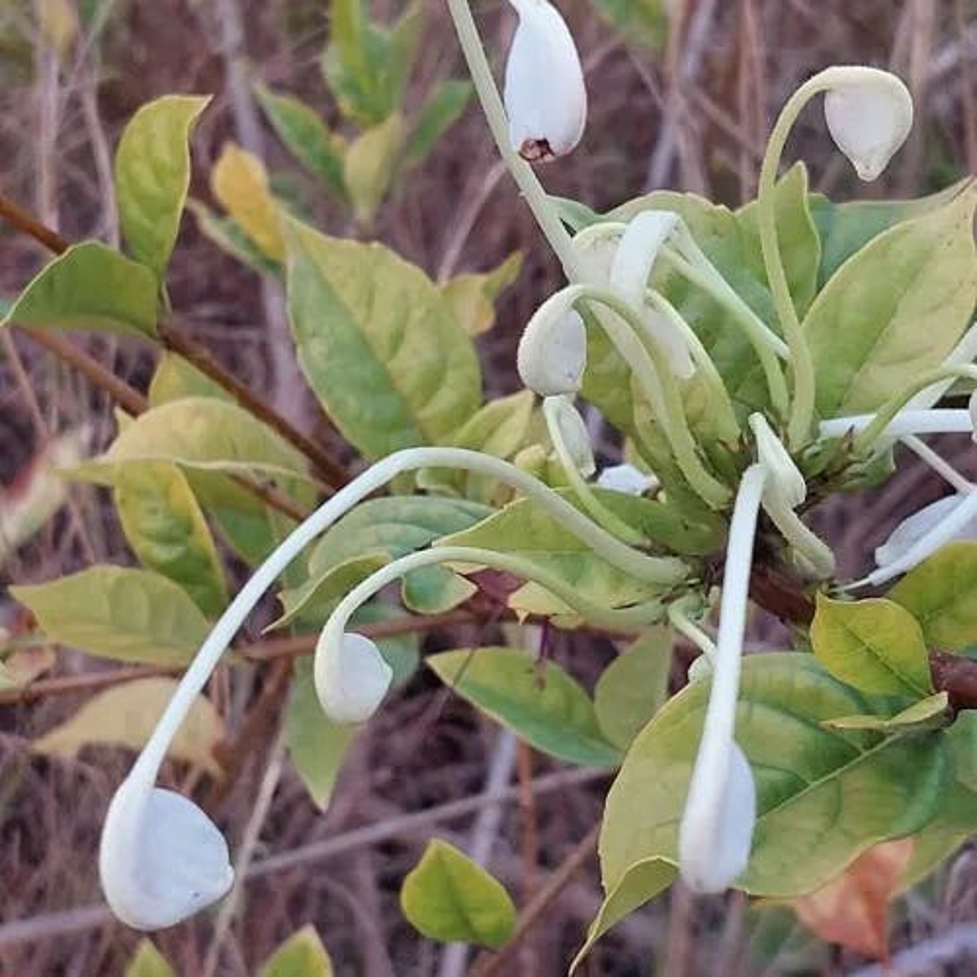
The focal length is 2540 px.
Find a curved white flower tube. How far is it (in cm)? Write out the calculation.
Pixel: (176, 829)
Edge pixels: (106, 876), (522, 471)
Size in the image = √((522 - 106)² + (876 - 471)²) = 581 px
Real size ≈ 6.2 cm
Depth = focal length × real size / size in the image = 2540 × 6.2 / 581 = 27.1 cm
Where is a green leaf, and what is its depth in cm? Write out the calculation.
Pixel: (788, 774)
Edge pixels: (608, 802), (944, 759)
Size in the image = √((944 - 608)² + (802 - 759)²) = 339 px
Real size ≈ 4.4 cm
Depth = focal length × real size / size in the image = 2540 × 4.4 / 339 = 33.0 cm
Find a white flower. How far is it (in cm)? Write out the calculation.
Pixel: (637, 280)
Edge pixels: (634, 217), (679, 376)
Size in the image = √((679 - 634)² + (376 - 217)²) = 165 px
Real size ≈ 2.0 cm
Depth = focal length × real size / size in the image = 2540 × 2.0 / 165 = 30.8 cm
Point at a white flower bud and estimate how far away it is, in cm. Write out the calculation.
Pixel: (718, 827)
Edge pixels: (700, 892), (737, 745)
Size in the image = √((737 - 700)² + (892 - 745)²) = 152 px
Real size ≈ 1.5 cm
Depth = focal length × real size / size in the image = 2540 × 1.5 / 152 = 25.1 cm
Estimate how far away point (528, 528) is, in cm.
32.8
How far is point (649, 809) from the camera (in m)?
0.318
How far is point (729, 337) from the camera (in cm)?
35.1
